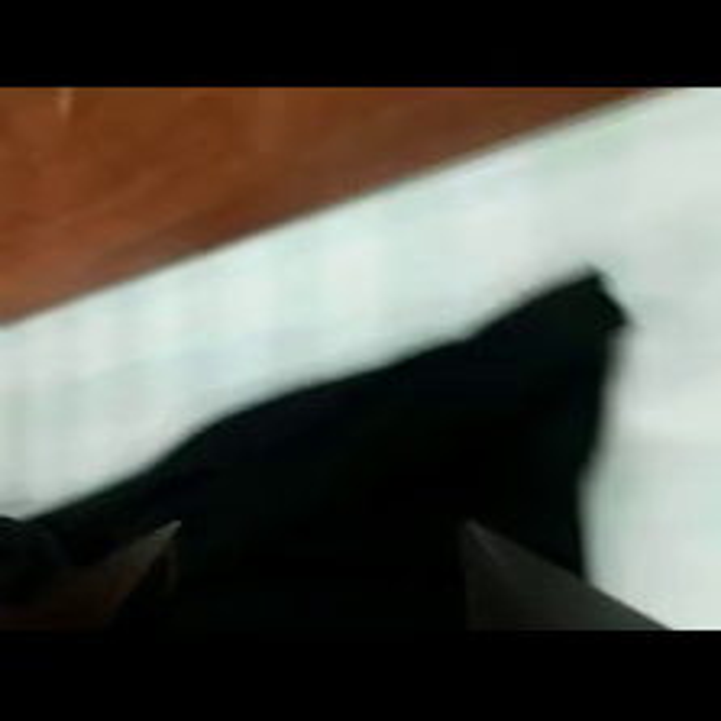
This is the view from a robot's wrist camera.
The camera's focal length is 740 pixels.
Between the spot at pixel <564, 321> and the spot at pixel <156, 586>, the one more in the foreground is the spot at pixel <156, 586>.
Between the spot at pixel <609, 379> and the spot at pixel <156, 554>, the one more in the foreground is the spot at pixel <156, 554>.
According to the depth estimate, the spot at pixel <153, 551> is 16.6 centimeters from the camera.
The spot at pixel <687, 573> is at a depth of 28.8 centimeters.
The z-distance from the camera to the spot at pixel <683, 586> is 28.8 centimeters.
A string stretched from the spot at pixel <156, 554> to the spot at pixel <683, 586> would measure 21.4 centimeters.
